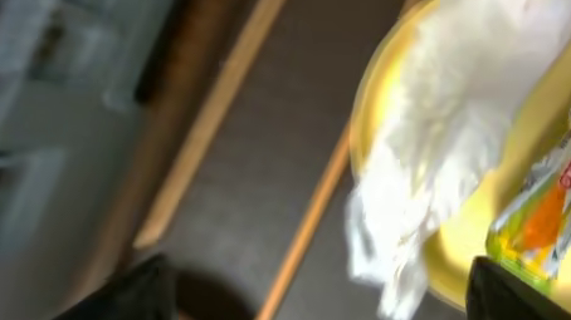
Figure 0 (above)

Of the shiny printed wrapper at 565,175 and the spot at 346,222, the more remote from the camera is the spot at 346,222.
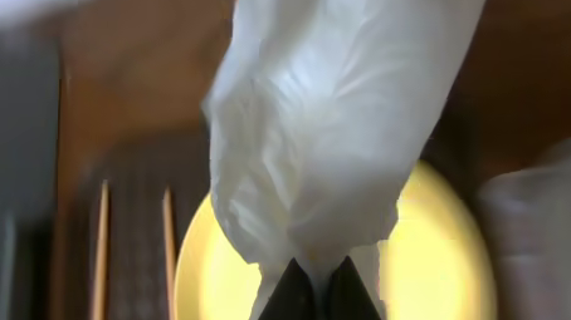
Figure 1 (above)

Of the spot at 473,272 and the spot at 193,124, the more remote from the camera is the spot at 193,124.
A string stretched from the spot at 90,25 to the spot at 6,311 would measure 24.4 centimeters.
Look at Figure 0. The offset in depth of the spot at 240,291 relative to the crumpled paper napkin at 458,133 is 4.6 centimeters.
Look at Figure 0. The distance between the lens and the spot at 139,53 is 24.7 centimeters.
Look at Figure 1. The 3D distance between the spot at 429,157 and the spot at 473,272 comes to 7.3 centimeters.
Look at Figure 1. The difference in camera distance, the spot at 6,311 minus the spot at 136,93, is -4.6 centimeters.
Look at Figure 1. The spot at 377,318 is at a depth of 7.0 centimeters.
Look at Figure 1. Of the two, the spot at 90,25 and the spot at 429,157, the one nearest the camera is the spot at 429,157.
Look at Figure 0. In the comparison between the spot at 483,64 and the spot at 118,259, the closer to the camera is the spot at 483,64.
